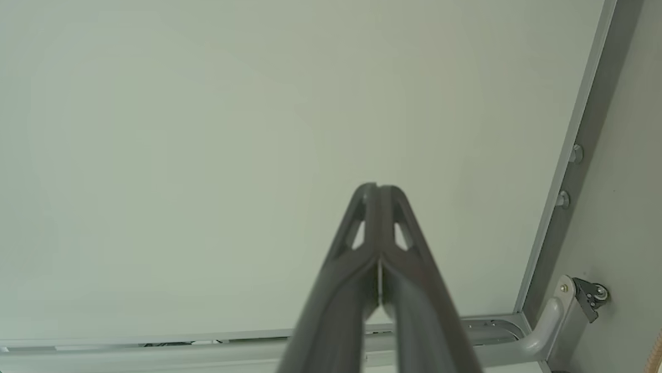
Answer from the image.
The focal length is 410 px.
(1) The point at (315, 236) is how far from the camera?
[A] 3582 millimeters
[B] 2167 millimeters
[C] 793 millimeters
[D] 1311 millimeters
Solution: [C]
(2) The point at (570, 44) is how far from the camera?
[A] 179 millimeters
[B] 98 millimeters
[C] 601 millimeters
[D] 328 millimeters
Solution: [C]
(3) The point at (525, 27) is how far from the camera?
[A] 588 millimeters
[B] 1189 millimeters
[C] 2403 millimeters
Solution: [A]
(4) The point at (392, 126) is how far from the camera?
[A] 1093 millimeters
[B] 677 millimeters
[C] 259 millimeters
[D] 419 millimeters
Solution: [B]
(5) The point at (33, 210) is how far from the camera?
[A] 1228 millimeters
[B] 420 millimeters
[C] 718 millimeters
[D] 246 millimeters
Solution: [C]
